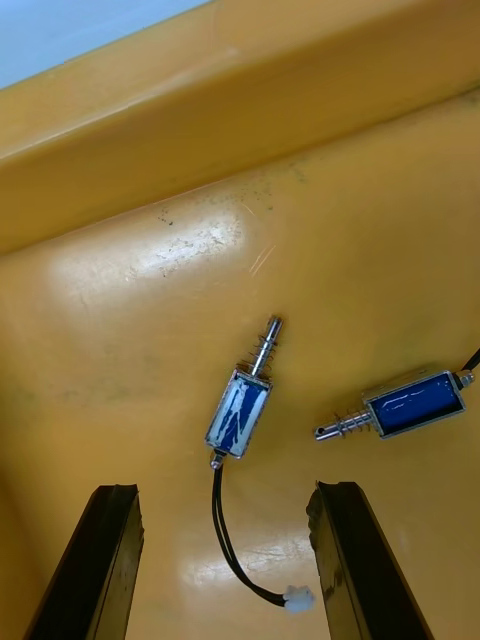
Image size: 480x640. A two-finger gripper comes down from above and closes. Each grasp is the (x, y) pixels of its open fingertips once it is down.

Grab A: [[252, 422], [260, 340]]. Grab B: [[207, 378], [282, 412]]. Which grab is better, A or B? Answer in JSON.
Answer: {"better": "B", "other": "too_narrow"}

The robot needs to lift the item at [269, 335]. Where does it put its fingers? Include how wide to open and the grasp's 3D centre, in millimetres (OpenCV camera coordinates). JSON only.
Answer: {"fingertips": [[201, 373], [292, 412]], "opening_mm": 38, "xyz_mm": [6, 32, 152]}

